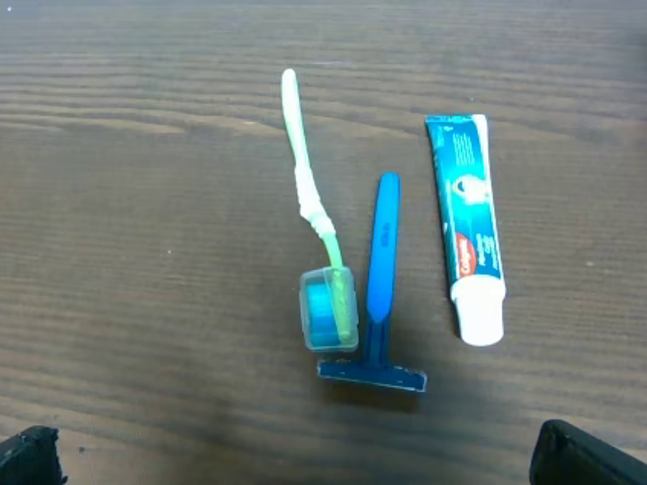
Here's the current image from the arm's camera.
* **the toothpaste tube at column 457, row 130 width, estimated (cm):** 2.1
